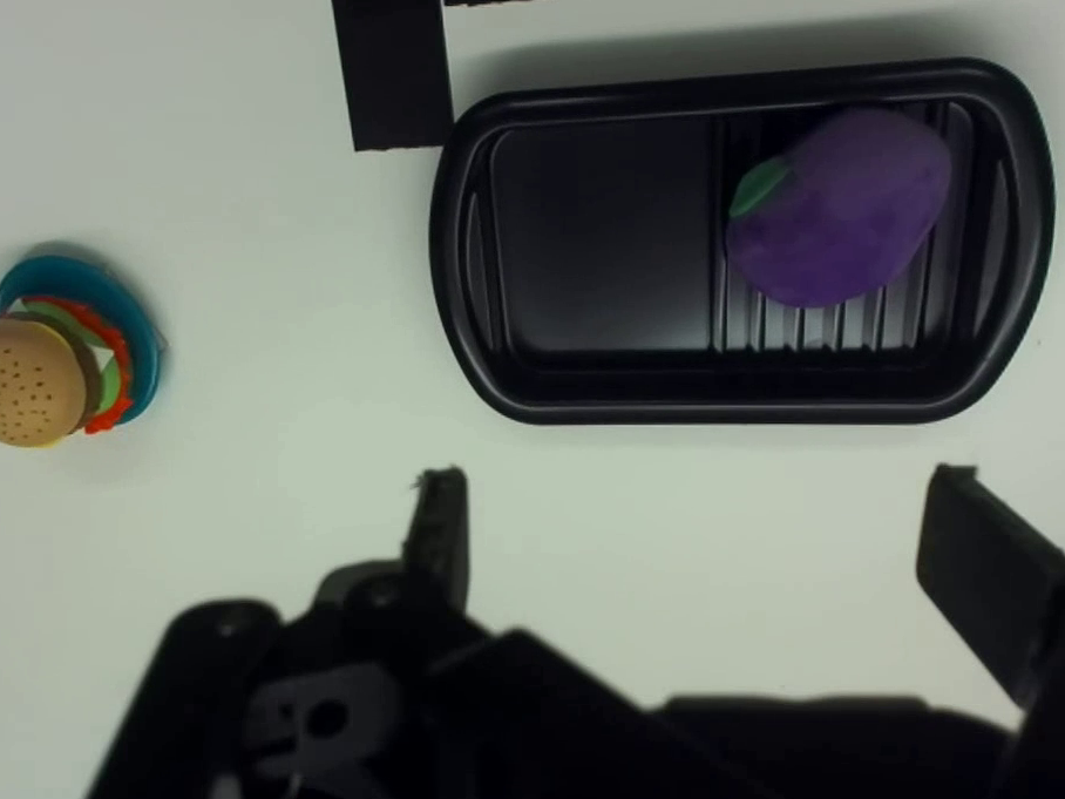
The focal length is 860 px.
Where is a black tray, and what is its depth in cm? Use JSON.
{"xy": [591, 413], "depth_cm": 41.8}
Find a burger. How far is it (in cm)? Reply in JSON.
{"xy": [33, 378], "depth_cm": 42.6}
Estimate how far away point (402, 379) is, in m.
0.461
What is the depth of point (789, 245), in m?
0.334
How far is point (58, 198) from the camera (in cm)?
44.9
